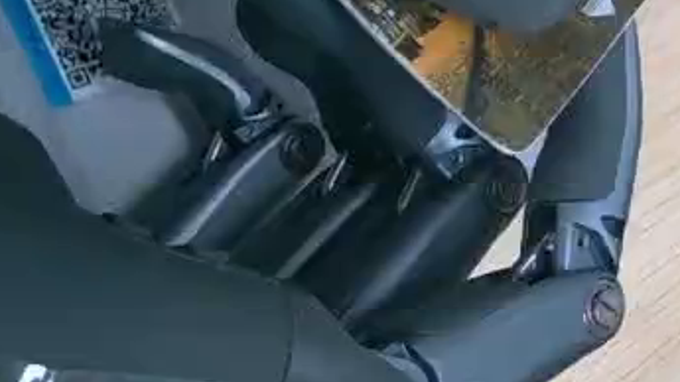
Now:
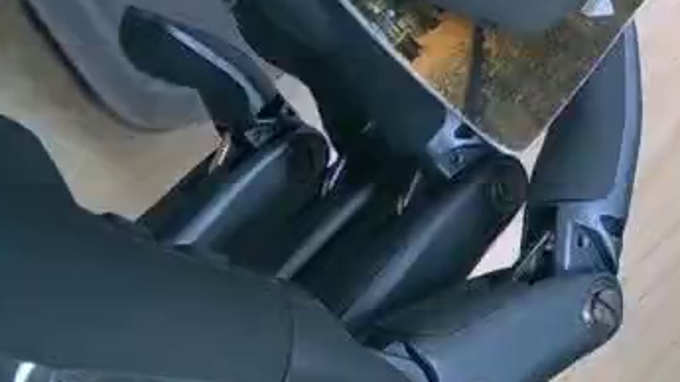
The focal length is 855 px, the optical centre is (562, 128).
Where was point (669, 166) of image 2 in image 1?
out of view
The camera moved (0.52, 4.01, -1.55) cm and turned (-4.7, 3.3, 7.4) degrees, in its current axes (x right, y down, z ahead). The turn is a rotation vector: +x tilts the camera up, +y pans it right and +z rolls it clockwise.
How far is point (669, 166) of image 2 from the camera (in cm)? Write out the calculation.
Same point in image 1: out of view, so can't triangulate
Depth by eye ≈ 26.5 cm
